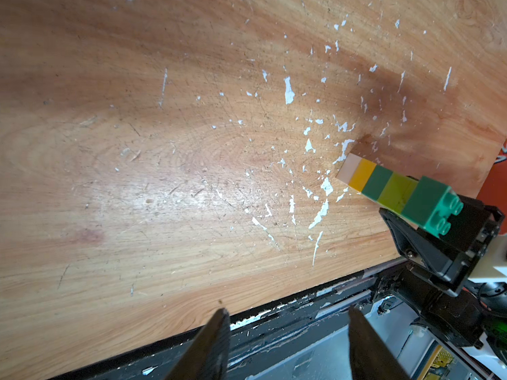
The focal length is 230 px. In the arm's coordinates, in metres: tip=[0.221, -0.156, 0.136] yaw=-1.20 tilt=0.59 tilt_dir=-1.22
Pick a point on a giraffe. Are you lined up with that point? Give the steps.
Giraffe: pixel (397, 192)
Where the gripper would land: (202, 196)
Offset right in the image ~ 0.155 m
Offset up in the image ~ -0.010 m
Image right, in the arm's axes = (cos(yaw), sin(yaw)) = (cos(-1.20), sin(-1.20)) = (0.362, -0.932)
Image up, in the arm's axes = (-sin(yaw), cos(yaw)) = (0.932, 0.362)
Move = offset right * image right + offset up * image up = 0.155 * (0.362, -0.932) + (-0.010) * (0.932, 0.362) = (0.047, -0.148) m
Target = tip + move = (0.221, -0.156) + (0.047, -0.148) = (0.268, -0.304) m
Length of the move = sqrt(0.047**2 + (-0.148)**2) = 0.155 m
Lined up (within 0.02 m)? 0.155 >= 0.02, so no
